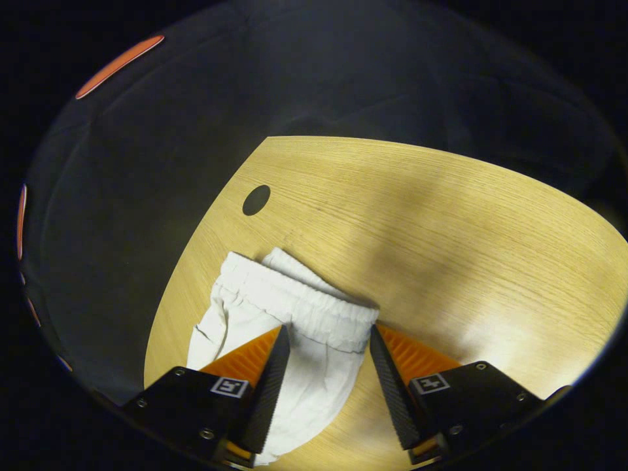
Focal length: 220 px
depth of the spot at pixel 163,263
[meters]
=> 0.365 m
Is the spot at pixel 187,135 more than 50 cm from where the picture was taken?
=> no
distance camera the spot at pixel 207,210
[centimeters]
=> 41.3 cm
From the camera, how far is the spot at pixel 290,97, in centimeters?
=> 39.7 cm
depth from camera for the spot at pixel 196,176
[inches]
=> 14.1 in
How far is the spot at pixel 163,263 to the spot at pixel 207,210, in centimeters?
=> 16.5 cm
